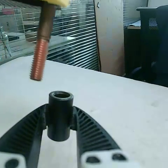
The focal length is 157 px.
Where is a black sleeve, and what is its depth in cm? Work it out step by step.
Pixel: (60, 105)
Opposite edges: (57, 141), (60, 91)
Size in pixels = sqrt((60 - 57)**2 + (141 - 91)**2) = 50 px
Actual size ~ 4.1 cm
Depth = focal length * actual size / size in pixels = 157 * 4.1 / 50 = 12.9 cm
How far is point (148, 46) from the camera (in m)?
0.60
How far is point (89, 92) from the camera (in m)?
0.43
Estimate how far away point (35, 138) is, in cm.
9.5
